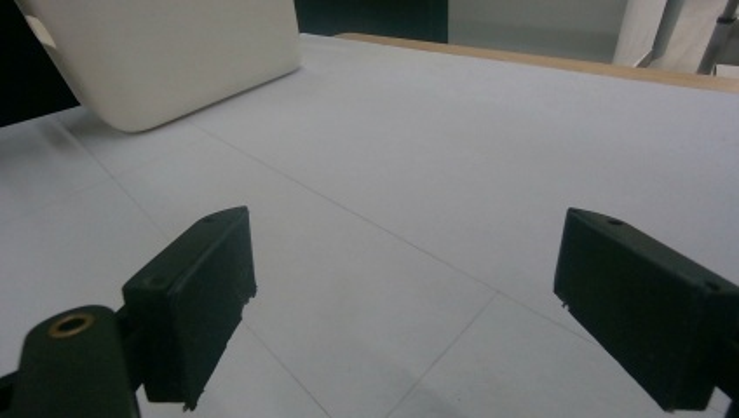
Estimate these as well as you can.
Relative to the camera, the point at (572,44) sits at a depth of one hundred forty-seven centimetres.
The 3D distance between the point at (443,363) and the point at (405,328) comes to two centimetres.
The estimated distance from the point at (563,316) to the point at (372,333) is eight centimetres.
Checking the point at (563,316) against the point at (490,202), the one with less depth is the point at (563,316).
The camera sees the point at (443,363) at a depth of fifteen centimetres.
